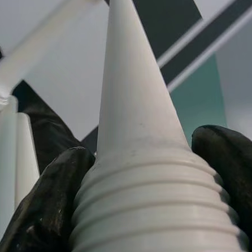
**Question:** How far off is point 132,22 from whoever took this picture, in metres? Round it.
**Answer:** approx. 0.14 metres

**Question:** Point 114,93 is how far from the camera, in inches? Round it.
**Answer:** approx. 4 inches

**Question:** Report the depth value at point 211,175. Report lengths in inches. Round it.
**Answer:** approx. 3 inches

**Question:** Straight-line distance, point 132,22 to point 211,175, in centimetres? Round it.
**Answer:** approx. 11 centimetres

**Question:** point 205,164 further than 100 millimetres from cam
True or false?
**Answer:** false

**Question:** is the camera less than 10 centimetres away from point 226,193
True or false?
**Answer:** true

